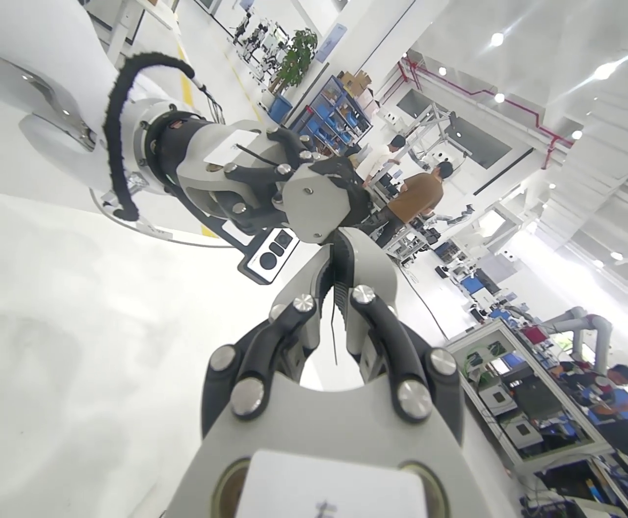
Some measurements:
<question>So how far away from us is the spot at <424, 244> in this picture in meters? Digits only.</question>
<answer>4.41</answer>
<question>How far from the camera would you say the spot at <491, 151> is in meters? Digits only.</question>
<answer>5.64</answer>
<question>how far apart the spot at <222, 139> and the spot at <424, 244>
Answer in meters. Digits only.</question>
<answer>4.68</answer>
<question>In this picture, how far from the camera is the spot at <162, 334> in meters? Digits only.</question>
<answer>0.34</answer>
